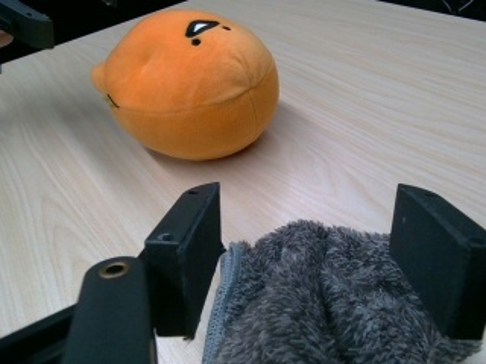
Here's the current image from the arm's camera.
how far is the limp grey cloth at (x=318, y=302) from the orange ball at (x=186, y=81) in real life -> Looks like 160 mm.
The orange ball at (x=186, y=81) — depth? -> The depth is 214 mm.
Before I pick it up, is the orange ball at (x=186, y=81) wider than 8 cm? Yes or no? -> yes
